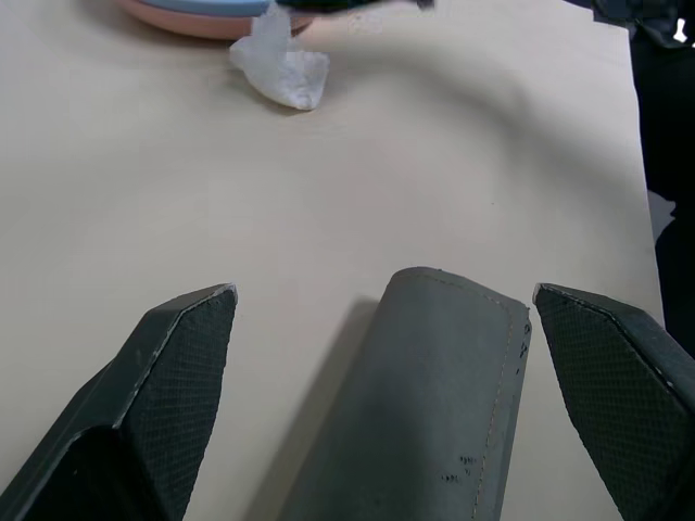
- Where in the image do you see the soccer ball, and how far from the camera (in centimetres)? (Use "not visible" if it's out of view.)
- not visible
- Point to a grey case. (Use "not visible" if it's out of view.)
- <433, 403>
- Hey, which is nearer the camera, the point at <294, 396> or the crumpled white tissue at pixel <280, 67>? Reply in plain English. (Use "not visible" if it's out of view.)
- In the comparison between the point at <294, 396> and the crumpled white tissue at pixel <280, 67>, the closer to the camera is the point at <294, 396>.
